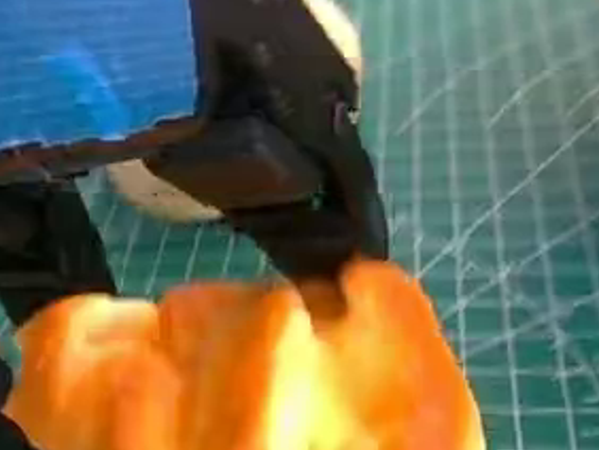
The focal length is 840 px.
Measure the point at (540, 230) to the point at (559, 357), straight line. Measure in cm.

3.8 cm

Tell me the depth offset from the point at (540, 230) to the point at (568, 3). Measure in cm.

7.2 cm

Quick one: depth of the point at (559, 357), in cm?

17.7 cm

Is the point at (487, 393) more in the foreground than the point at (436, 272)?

yes

